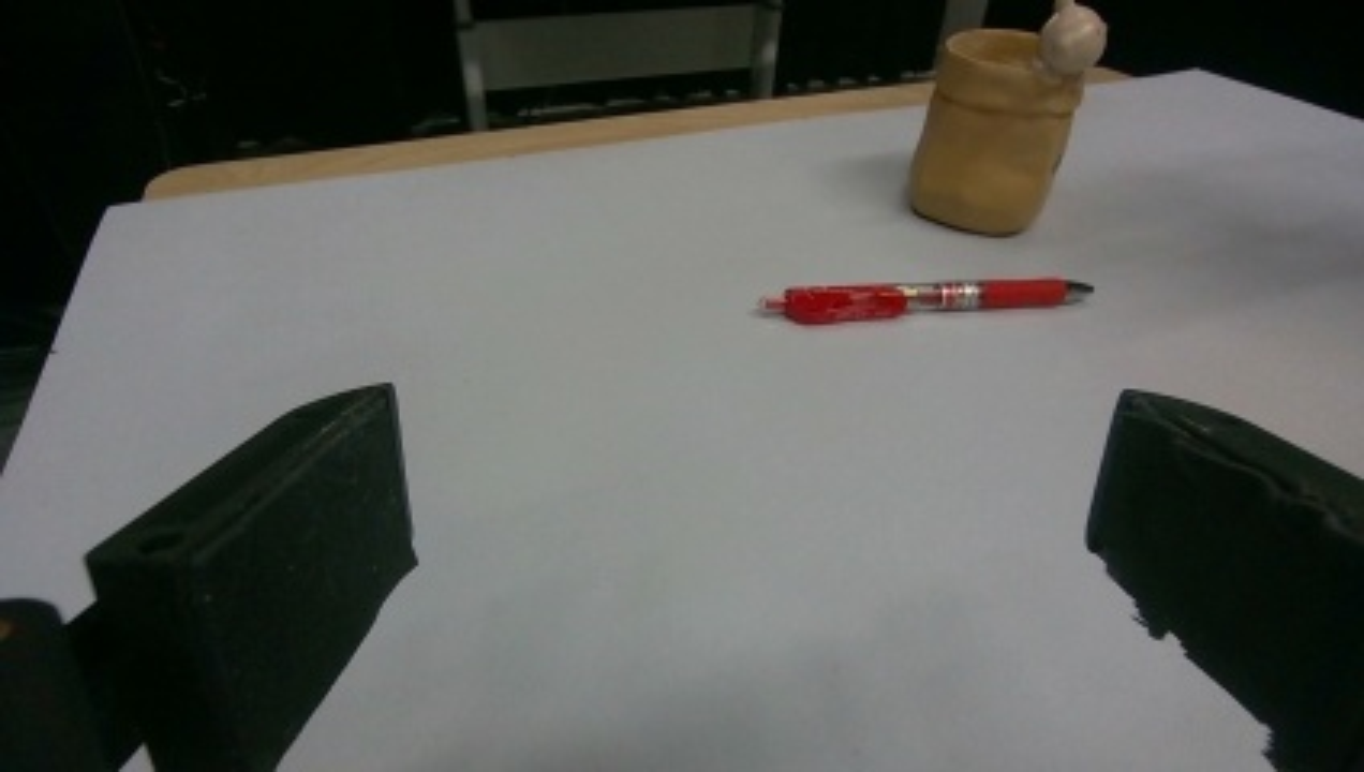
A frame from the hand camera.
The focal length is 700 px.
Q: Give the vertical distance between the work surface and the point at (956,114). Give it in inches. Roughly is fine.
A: 2
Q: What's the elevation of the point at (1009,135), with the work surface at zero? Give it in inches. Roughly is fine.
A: 2
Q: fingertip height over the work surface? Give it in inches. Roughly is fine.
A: 3
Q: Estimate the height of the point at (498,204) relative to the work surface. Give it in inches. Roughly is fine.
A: 0
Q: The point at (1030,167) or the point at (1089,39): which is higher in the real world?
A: point at (1089,39)
